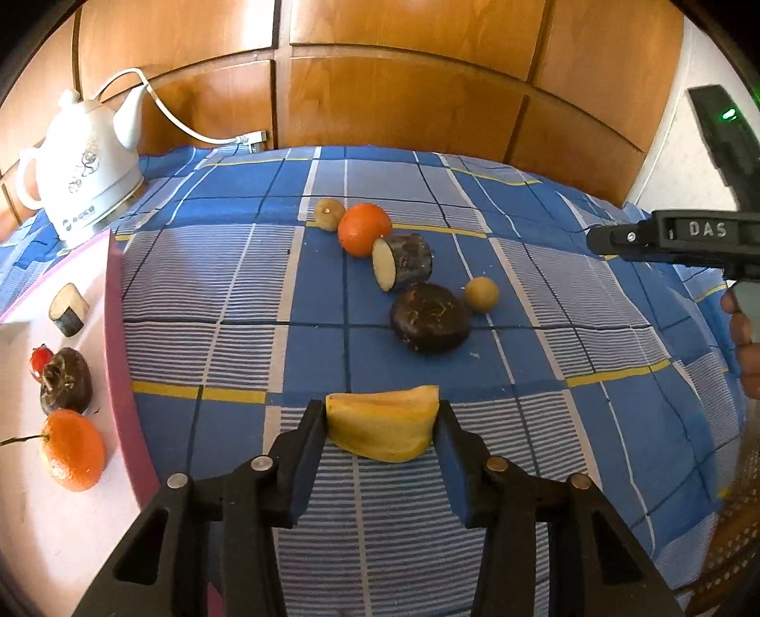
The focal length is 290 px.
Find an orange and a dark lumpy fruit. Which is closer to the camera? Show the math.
Orange: at (365, 223), depth ≈ 18.8 cm
Dark lumpy fruit: at (428, 318), depth ≈ 15.2 cm
Compare the depths: 15.2 < 18.8
Closer to the camera: dark lumpy fruit
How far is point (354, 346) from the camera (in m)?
0.161
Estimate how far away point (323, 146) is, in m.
0.346
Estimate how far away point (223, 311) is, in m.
0.163
